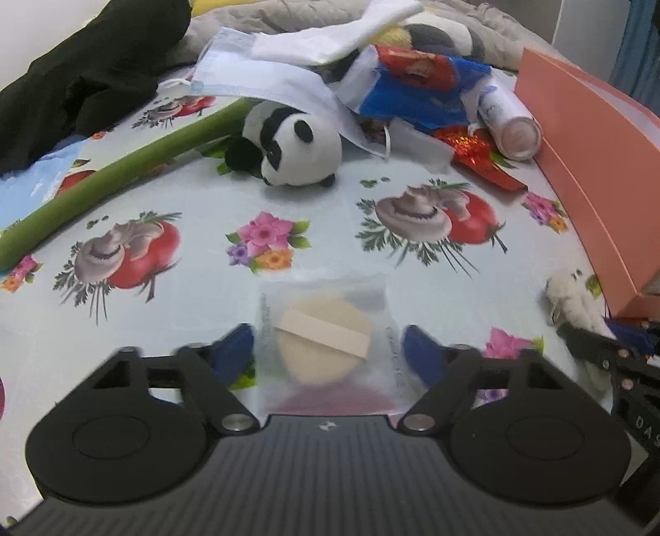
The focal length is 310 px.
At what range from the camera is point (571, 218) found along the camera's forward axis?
229 mm

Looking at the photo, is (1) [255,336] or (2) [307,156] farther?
(2) [307,156]

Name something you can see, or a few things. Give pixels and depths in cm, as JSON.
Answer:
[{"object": "small panda plush", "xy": [293, 144], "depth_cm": 20.4}, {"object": "green tube", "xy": [124, 165], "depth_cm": 23.6}, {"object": "beige powder puff", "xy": [324, 342], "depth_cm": 15.9}, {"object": "face mask", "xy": [264, 74], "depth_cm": 21.5}, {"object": "flowered tablecloth", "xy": [206, 198], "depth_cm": 23.7}]

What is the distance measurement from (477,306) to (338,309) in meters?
0.087

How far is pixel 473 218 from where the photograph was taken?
225mm

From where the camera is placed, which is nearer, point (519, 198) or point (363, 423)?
point (363, 423)

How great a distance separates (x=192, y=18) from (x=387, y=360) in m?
0.798

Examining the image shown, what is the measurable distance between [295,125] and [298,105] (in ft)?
0.104

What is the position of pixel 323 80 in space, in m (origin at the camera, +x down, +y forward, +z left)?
(-0.166, 0.252, 0.005)

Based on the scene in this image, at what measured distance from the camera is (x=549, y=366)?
0.074 metres

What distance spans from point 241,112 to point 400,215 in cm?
18.9

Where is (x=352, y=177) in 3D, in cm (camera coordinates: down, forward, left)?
(-7.0, 25.2, -1.9)

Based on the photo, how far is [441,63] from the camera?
0.223 metres

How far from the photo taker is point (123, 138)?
31.3cm

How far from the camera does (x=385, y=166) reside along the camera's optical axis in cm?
26.4

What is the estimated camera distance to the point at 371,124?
27.7 cm

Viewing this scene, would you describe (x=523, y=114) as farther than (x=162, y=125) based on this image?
No

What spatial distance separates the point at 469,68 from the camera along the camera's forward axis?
0.763 ft
